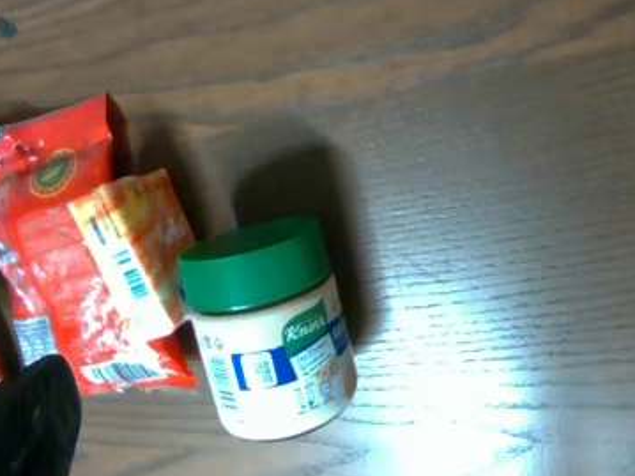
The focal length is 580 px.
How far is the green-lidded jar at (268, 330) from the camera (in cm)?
25.0
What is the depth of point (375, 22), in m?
0.259
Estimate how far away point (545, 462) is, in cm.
27.9
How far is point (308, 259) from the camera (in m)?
0.243
